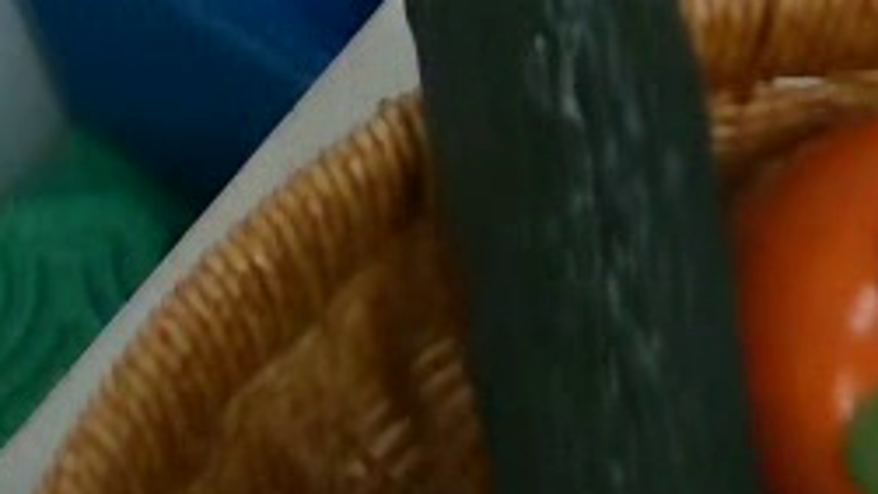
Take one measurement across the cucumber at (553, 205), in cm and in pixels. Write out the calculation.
Real span: about 3.5 cm
Opposite edges: (439, 221), (713, 184)
Span in the image = sqrt((713 - 439)^2 + (221 - 184)^2) = 276 px
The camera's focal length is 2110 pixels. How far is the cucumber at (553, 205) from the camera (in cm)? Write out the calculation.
Distance = focal length * real span / span in the image = 2110 * 3.5 / 276 = 26.8 cm
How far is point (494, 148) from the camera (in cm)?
25.8
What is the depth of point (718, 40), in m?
0.30
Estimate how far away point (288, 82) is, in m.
0.50
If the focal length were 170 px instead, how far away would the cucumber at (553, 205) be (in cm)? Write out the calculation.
Distance = focal length * real span / span in the image = 170 * 3.5 / 276 = 2.2 cm
